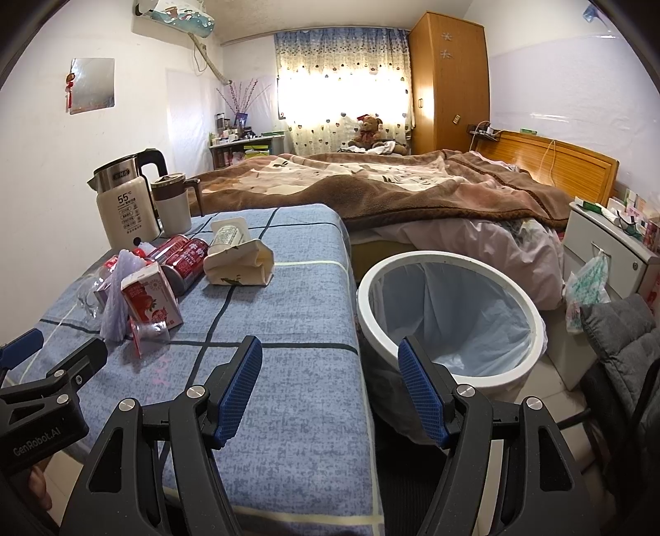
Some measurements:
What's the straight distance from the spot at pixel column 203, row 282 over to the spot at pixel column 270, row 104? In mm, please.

About 2847 mm

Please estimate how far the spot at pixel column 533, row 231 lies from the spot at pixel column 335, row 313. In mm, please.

About 798 mm

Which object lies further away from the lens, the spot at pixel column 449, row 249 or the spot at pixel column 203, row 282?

The spot at pixel column 449, row 249

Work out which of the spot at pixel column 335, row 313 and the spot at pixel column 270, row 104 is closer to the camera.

The spot at pixel column 335, row 313

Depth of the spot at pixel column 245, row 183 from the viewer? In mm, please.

About 1101 mm

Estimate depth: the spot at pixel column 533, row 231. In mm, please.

About 638 mm

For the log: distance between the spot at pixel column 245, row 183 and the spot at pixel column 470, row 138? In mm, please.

About 1881 mm

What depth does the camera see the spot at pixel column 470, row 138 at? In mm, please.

About 1704 mm

